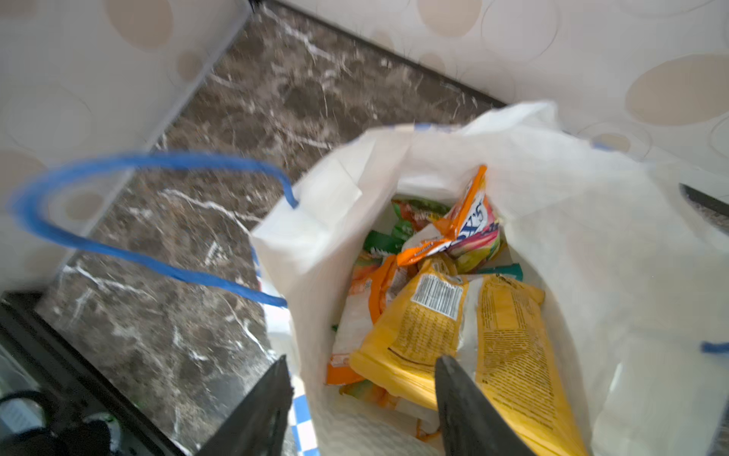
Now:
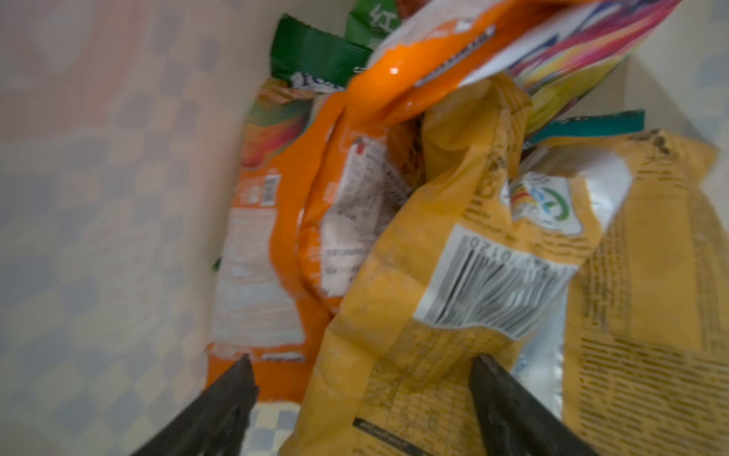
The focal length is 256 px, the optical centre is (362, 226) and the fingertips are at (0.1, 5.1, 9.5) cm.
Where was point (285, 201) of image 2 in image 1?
[374, 287]
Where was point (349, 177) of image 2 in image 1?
[395, 278]
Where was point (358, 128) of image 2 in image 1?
[398, 265]
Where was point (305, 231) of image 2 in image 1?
[381, 294]
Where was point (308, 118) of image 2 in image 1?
[381, 263]
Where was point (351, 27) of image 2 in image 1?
[394, 232]
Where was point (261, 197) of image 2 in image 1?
[364, 288]
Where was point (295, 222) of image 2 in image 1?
[377, 291]
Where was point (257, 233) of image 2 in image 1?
[363, 299]
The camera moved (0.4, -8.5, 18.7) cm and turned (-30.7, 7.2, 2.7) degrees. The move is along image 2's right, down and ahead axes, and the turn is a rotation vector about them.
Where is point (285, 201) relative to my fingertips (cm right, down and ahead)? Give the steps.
In image 1: (374, 287)
Lens distortion: small, but non-square pixels can throw off triangulation
Depth by eye ≈ 9.6 cm
Right of the camera = (x − centre x) × depth ÷ focal length = (285 − 362) × 9.6 ÷ 256 = -2.9 cm
Down from the camera = (y − centre y) × depth ÷ focal length = (201 − 226) × 9.6 ÷ 256 = -0.9 cm
Offset = (right, down, depth) − fingertips = (-2.9, -0.9, 9.6) − (0.1, 5.1, 9.5) = (-3.0, -6.0, 0.1) cm
Is that point where the fingertips would close? no
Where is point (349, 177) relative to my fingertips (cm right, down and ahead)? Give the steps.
In image 1: (395, 278)
Lens distortion: small, but non-square pixels can throw off triangulation
Depth by eye ≈ 9.5 cm
Right of the camera = (x − centre x) × depth ÷ focal length = (349 − 362) × 9.5 ÷ 256 = -0.5 cm
Down from the camera = (y − centre y) × depth ÷ focal length = (177 − 226) × 9.5 ÷ 256 = -1.8 cm
Offset = (right, down, depth) − fingertips = (-0.5, -1.8, 9.5) − (0.1, 5.1, 9.5) = (-0.6, -6.9, 0.0) cm
Is that point where the fingertips would close? no
